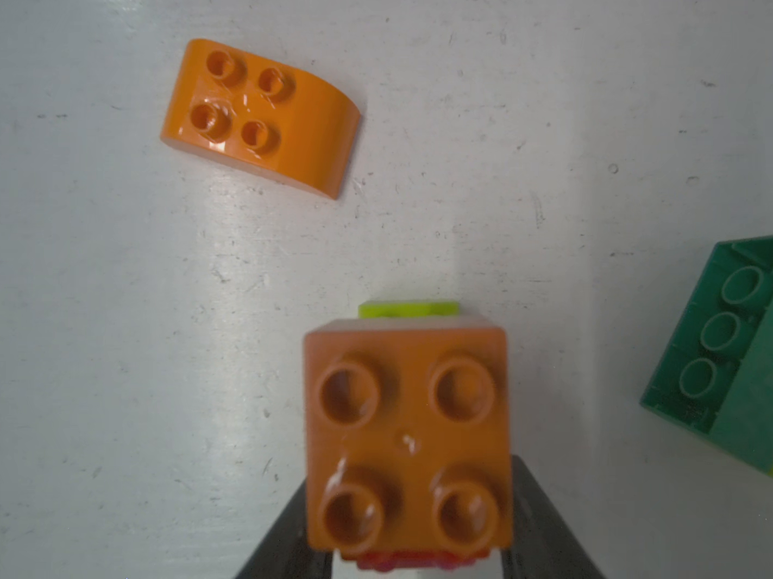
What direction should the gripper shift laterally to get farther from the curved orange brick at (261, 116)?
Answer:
right
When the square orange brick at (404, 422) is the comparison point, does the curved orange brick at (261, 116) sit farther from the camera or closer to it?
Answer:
farther
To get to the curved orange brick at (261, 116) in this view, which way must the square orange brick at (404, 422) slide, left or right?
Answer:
left
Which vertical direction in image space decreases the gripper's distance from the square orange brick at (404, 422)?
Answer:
up
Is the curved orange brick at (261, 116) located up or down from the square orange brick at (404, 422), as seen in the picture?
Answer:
up
